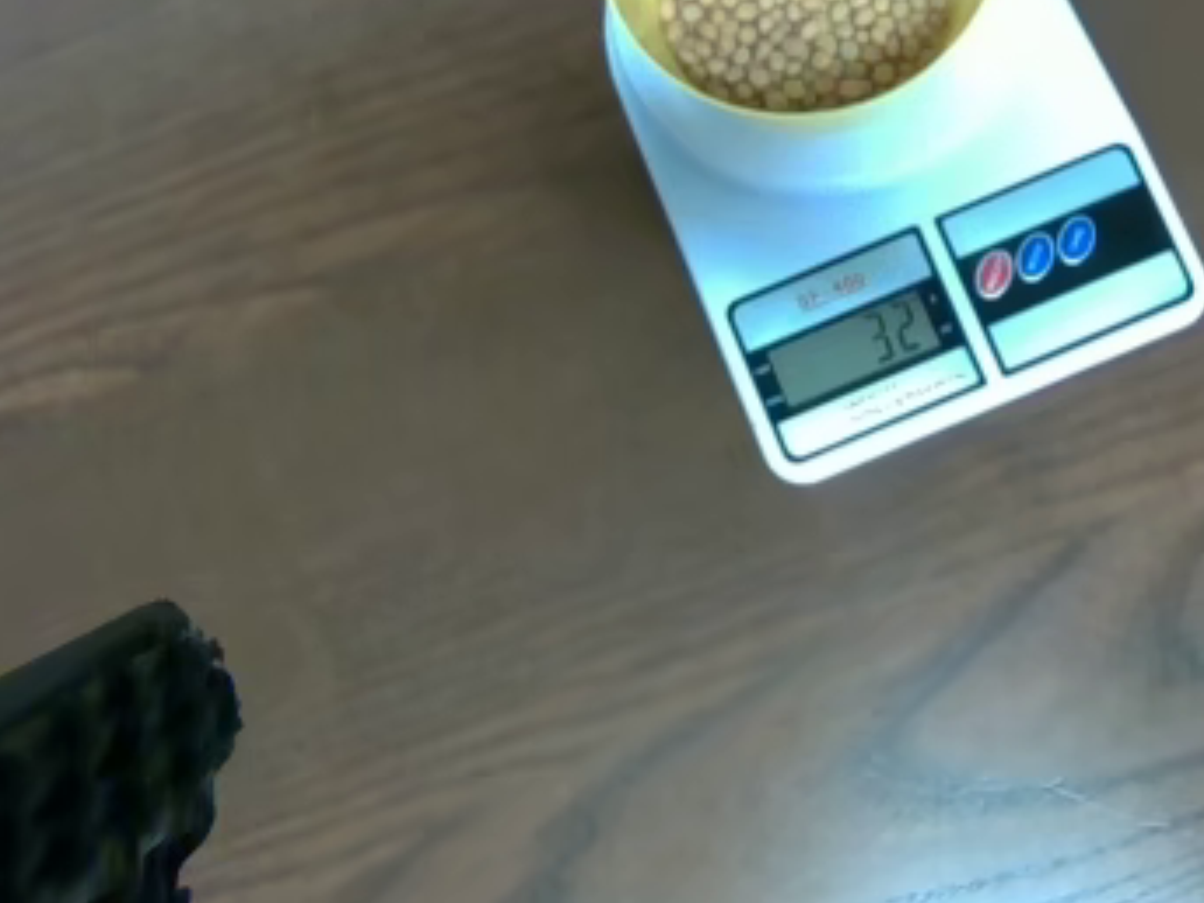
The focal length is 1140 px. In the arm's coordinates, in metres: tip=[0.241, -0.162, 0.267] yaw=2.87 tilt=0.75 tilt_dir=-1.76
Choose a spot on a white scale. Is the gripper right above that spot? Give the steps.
White scale: pixel (925, 292)
Where the gripper would land: (832, 645)
Offset right in the picture ~ 0.031 m
Offset up in the picture ~ 0.108 m
Picture right, in the arm's axes = (cos(yaw), sin(yaw)) = (cos(2.87), sin(2.87)) = (-0.963, 0.268)
Picture up, in the arm's axes = (-sin(yaw), cos(yaw)) = (-0.268, -0.963)
Move = offset right * picture right + offset up * picture up = 0.031 * (-0.963, 0.268) + 0.108 * (-0.268, -0.963) = (-0.059, -0.096) m
New position = tip + move = (0.241, -0.162) + (-0.059, -0.096) = (0.182, -0.258) m
Distance to move = sqrt((-0.059)**2 + (-0.096)**2) = 0.113 m
Lined up (within 0.02 m)? 0.113 >= 0.02, so no
